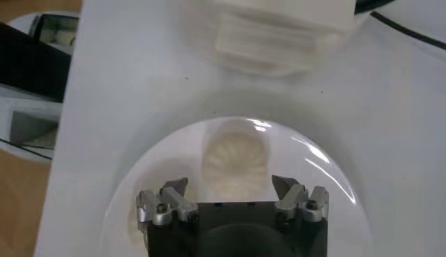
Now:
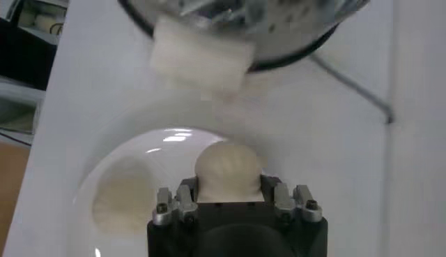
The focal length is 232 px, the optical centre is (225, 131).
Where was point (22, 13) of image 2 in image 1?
[43, 30]
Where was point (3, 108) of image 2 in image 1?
[30, 125]
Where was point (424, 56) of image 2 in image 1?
out of view
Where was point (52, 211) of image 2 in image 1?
[81, 230]
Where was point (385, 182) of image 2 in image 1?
out of view
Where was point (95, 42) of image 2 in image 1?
[117, 27]
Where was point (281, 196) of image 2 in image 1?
on the gripper
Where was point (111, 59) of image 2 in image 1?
[137, 45]
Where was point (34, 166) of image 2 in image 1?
[58, 177]
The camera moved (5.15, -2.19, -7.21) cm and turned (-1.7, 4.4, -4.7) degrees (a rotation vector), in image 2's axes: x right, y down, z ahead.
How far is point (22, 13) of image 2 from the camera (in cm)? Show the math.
In image 1: (43, 30)
Lens distortion: small
With the camera's turn undone = (43, 30) rotated by (1.7, -4.4, 4.7) degrees = (19, -2)
Parallax in y = -2 − 13 = -15 px
Pixels from centre = -2 − 131 = -133 px
Depth = (focal length × move down − pixels from centre × move ahead) / parallax = (232 × (-2.19) − (-133) × (-7.21)) / (-15) = (-508.08 − 958.93) / (-15) = -1467.01 / (-15) = 97.8 cm
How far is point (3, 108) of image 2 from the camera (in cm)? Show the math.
In image 1: (30, 125)
Lens distortion: small
With the camera's turn undone = (30, 125) rotated by (1.7, -4.4, 4.7) degrees = (-2, 99)
Parallax in y = 99 − 108 = -9 px, too small to triangulate
Depth by eye ≈ 87.1 cm
